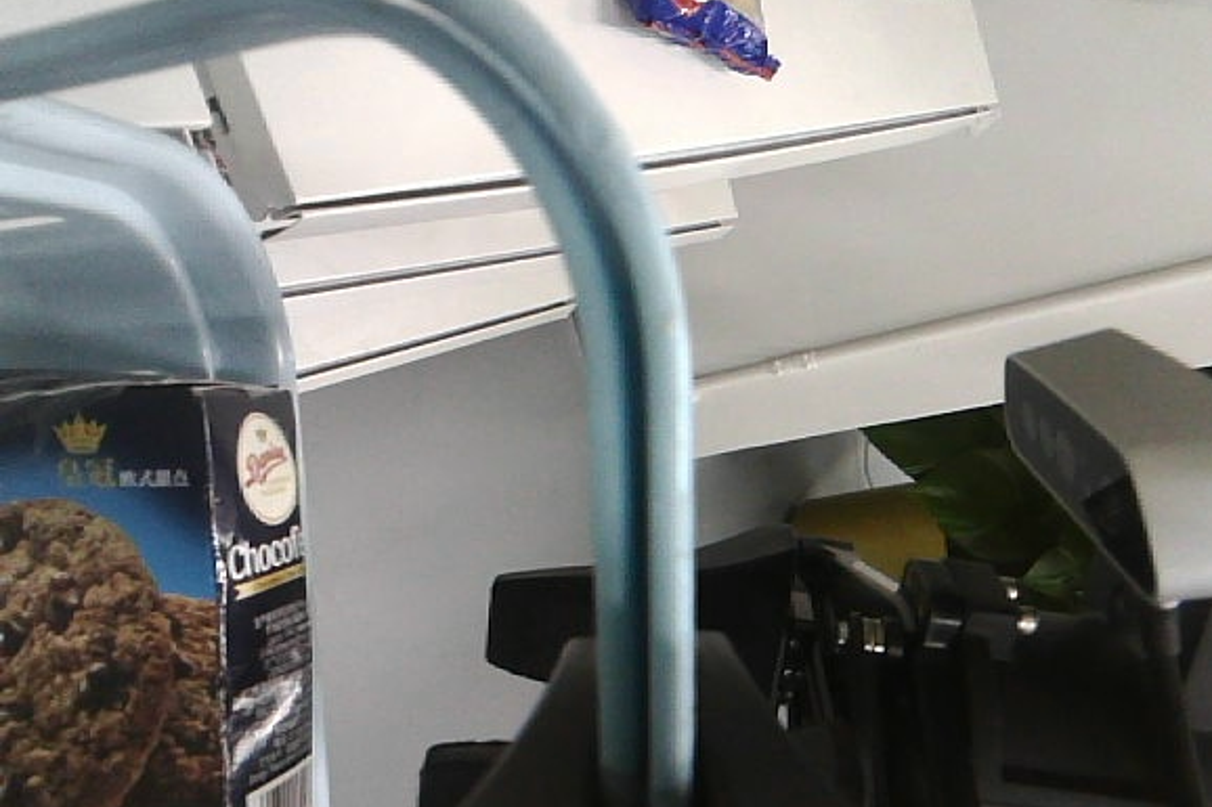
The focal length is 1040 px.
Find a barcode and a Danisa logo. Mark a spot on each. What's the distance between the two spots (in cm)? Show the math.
Barcode: pixel (282, 803), depth ≈ 23.7 cm
Danisa logo: pixel (267, 474), depth ≈ 23.1 cm
Offset in the image plane ≈ 7.5 cm
Depth offset = 23.7 - 23.1 = 0.6 cm
Straight-line distance = √(offset in the image plane² + depth offset²) = √(7.5² + 0.6²) = 7.5 cm
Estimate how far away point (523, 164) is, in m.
0.087
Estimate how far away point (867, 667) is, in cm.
20.0
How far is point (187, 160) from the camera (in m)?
0.225
